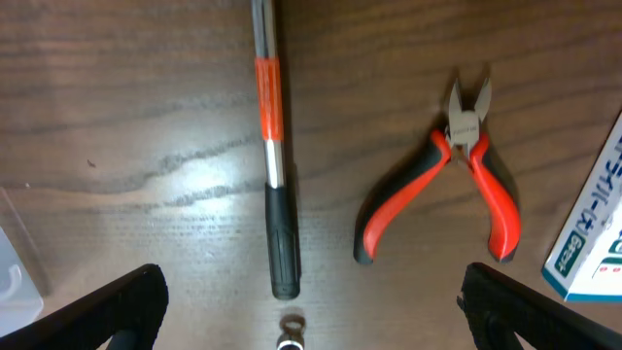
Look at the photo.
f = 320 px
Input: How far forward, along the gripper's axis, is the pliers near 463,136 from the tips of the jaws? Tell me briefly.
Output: Around 0.063 m forward.
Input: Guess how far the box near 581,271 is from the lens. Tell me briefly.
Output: About 0.164 m from the camera.
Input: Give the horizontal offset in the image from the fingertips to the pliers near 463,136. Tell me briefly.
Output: About 0.069 m to the right.
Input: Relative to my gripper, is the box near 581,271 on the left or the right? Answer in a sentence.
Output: I'm going with right.
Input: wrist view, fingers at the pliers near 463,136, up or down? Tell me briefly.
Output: Up from the camera's view.
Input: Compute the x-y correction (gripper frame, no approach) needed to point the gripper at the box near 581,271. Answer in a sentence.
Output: Move 0.144 m to the right and 0.044 m down.
